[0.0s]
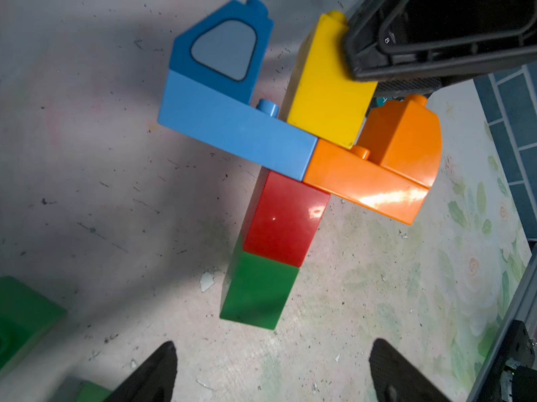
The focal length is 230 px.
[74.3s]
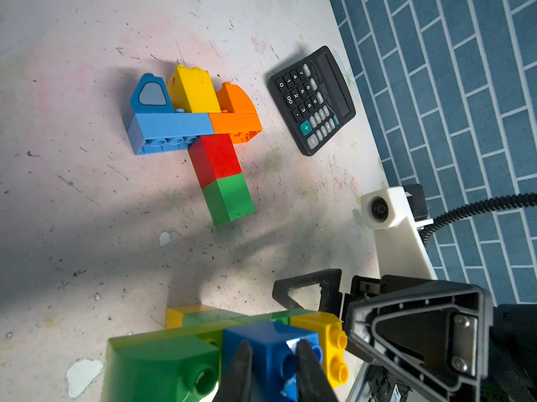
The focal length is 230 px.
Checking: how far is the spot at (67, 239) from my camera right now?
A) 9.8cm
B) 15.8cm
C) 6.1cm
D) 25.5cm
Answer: B
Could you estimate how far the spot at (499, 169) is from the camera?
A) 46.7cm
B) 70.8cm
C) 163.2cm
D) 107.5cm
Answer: A
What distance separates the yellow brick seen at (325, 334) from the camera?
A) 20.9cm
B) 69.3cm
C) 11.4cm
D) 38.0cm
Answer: C
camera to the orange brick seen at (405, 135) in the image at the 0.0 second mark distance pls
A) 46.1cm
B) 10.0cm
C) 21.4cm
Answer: B
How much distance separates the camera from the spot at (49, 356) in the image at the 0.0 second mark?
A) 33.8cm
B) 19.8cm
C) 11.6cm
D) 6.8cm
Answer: C
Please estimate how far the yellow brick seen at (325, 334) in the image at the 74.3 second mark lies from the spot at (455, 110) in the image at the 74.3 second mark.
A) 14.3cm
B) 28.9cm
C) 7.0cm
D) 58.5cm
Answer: D
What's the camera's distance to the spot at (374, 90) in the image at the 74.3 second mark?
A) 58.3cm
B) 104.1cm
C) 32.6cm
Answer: A
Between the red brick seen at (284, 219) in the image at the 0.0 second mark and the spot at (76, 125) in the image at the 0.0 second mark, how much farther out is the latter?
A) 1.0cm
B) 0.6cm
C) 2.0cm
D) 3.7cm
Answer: D
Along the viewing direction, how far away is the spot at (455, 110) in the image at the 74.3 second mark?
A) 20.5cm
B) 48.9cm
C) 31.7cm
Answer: B
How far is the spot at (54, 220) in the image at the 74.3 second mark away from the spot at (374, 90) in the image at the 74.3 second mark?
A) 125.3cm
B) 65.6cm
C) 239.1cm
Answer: B
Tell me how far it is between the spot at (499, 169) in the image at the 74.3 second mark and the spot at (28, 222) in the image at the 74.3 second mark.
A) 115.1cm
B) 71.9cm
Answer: B
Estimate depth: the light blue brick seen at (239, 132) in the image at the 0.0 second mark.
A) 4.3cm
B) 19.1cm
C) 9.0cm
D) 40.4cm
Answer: C
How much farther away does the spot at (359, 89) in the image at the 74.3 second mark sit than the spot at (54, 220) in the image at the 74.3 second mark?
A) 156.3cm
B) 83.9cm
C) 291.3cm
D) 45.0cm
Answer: D
